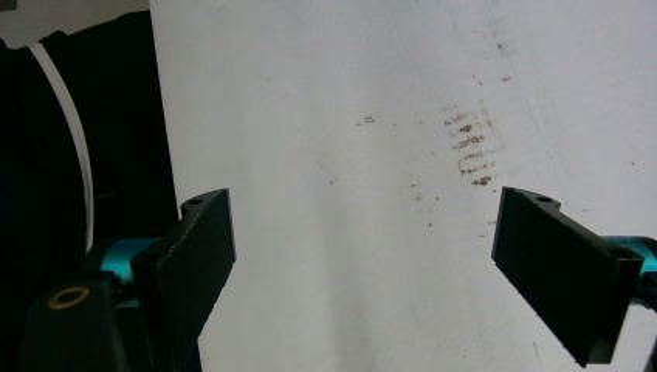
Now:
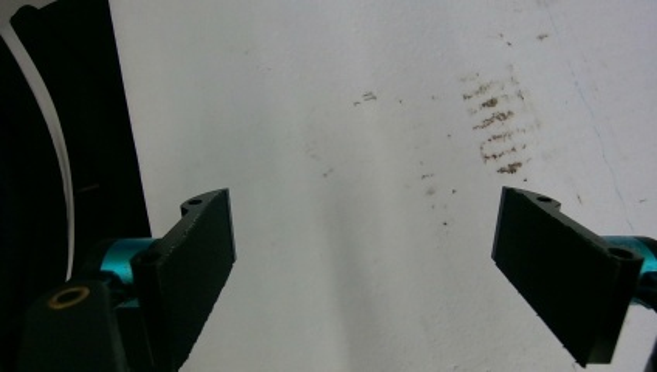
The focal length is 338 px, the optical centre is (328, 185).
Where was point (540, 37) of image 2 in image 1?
[504, 79]
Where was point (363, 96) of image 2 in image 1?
[364, 119]
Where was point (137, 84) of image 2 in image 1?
[173, 101]
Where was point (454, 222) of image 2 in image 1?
[438, 223]
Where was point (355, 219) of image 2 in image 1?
[356, 219]
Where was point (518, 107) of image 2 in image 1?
[488, 133]
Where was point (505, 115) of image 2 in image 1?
[478, 138]
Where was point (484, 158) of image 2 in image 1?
[461, 172]
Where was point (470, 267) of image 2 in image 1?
[451, 261]
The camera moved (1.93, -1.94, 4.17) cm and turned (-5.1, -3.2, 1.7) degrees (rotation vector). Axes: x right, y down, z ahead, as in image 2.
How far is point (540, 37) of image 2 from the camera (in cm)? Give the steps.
Same point in image 1: (504, 79)
Lens distortion: small
Without the rotation = (504, 79) rotated by (5.1, 3.2, -1.7) degrees = (531, 35)
Disparity in x = 531 - 540 = -9 px, too small to triangulate
Estimated depth ≈ 22.8 cm
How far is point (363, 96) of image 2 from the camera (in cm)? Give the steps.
Same point in image 1: (364, 119)
Lens distortion: small
Without the rotation = (364, 119) rotated by (5.1, 3.2, -1.7) degrees = (382, 85)
Disparity in x = 382 - 363 = 19 px
Pixels from centre = 382 - 328 = 54 px
Depth = (focal length * move right - pixels from centre * move ahead) / disparity = (338 * 1.93 - 54 * 4.17) / 19 = (652.34 - 225.18) / 19 = 427.16 / 19 = 22.5 cm
